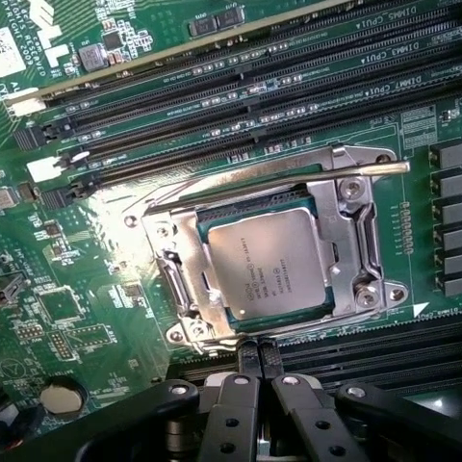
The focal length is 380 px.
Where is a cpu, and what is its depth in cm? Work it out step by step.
Pixel: (266, 262)
Endpoints: (217, 279), (320, 253)
Span in pixels = √((320 − 217)² + (279 − 253)²) = 106 px
Physical span ≈ 4.0 cm
Depth = focal length × physical span ÷ span in pixels = 380 × 4.0 ÷ 106 = 14.3 cm
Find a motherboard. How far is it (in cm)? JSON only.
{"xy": [63, 241], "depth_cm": 15.1}
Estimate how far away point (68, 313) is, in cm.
16.5
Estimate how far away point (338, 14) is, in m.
0.112
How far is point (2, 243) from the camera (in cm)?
15.3
